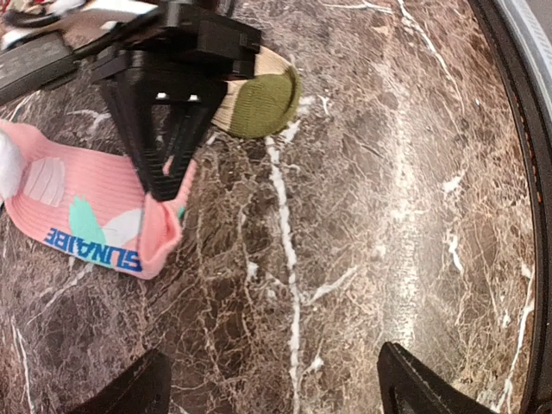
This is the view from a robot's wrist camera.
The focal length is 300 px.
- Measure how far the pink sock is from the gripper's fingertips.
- approx. 7.2 inches
